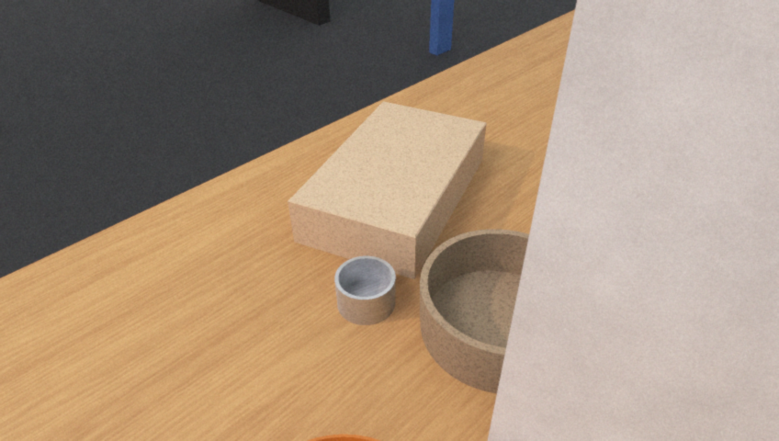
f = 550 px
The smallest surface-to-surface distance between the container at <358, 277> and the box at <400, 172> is 0.4 in.
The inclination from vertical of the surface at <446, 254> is 1°.
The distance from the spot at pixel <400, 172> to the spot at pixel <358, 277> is 3.1 in.
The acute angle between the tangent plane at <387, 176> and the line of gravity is 90°.
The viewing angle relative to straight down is 50°.
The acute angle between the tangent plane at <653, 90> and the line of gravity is 0°.
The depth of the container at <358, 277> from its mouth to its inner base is 0.7 in.
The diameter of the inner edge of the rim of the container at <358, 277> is 1.2 in.
